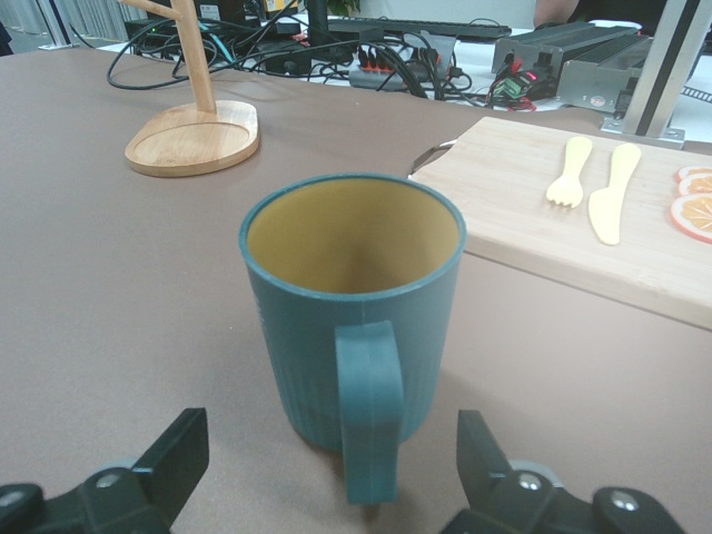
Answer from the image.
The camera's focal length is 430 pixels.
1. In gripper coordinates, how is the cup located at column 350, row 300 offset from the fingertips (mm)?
8 mm right, 57 mm up and 33 mm back, relative to the hand.
